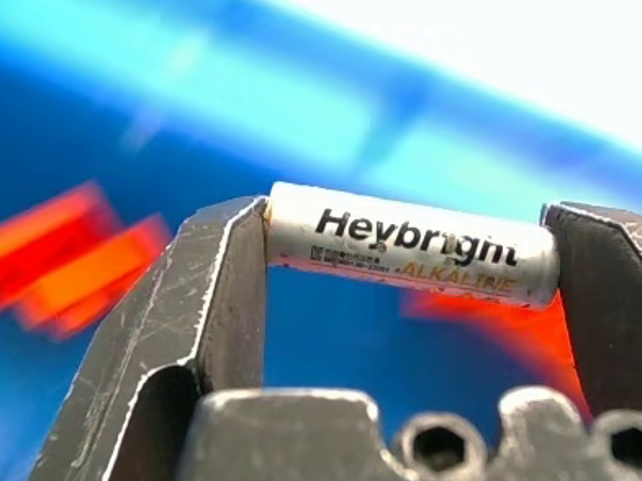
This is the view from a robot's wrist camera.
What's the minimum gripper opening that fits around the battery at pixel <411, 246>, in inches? 0.5 inches
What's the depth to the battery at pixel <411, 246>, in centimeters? 10.1 centimeters, roughly.
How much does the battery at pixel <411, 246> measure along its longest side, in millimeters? 45 millimeters or so.
